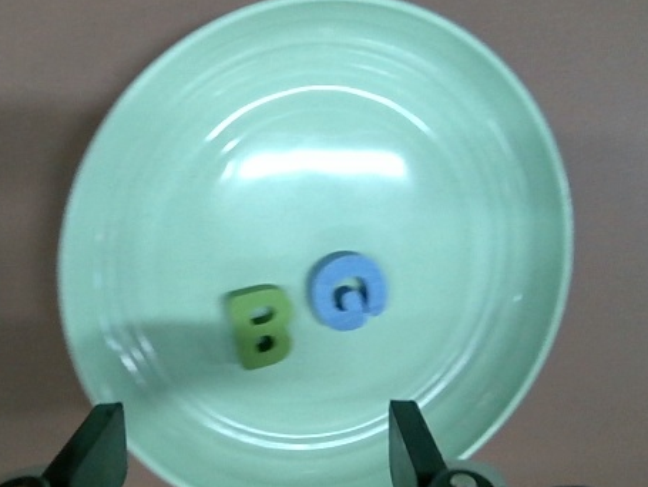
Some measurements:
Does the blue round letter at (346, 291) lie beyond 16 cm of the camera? Yep.
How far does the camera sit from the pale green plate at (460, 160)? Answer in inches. 9.0 in.
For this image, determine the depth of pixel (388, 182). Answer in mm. Around 225 mm.
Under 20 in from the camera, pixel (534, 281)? Yep.
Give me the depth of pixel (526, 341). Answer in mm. It's roughly 239 mm from the lens.
